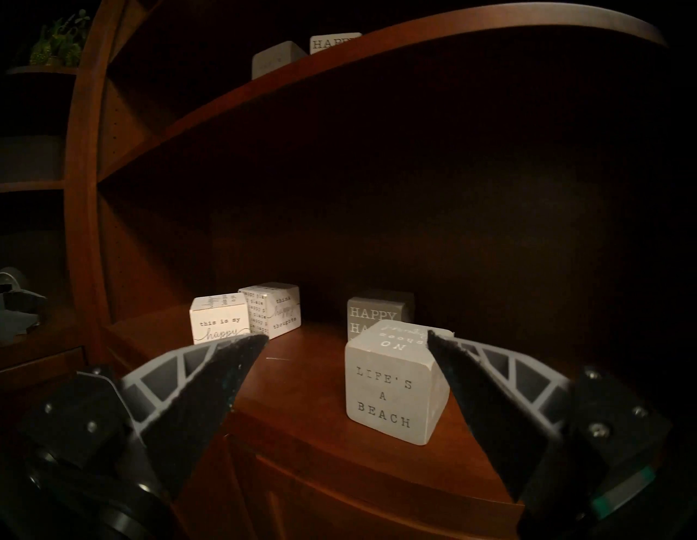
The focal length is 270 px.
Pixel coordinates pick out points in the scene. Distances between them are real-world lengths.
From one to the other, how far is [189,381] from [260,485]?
27.3cm

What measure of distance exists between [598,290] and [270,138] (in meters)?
0.48

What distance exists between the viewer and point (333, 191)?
0.50 metres

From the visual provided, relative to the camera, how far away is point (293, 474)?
0.21m

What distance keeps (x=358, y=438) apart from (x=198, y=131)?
0.34m

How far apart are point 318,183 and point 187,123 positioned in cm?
28.4

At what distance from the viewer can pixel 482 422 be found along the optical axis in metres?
0.08

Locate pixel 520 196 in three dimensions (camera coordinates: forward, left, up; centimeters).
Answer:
(35.3, -25.1, 9.8)

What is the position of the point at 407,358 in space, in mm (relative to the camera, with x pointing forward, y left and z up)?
(194, -47, -70)

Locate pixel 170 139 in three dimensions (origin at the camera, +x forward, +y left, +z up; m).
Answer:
(0.284, 0.207, 0.149)

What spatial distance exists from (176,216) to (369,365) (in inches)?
24.56

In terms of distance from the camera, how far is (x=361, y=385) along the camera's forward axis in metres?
0.22

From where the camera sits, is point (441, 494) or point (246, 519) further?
point (246, 519)

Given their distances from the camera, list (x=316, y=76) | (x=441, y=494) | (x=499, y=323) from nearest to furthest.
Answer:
(x=441, y=494)
(x=316, y=76)
(x=499, y=323)

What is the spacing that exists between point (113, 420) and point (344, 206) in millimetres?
478

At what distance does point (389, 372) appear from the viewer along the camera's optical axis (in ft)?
0.66

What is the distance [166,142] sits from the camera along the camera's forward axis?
0.29 metres

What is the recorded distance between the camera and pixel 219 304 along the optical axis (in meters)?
0.36

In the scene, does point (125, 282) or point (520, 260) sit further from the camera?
point (125, 282)

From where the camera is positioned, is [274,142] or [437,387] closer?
[437,387]

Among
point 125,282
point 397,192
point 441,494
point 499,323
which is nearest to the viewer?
point 441,494

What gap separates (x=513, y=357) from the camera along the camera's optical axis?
0.08 metres

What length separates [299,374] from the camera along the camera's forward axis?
0.32m
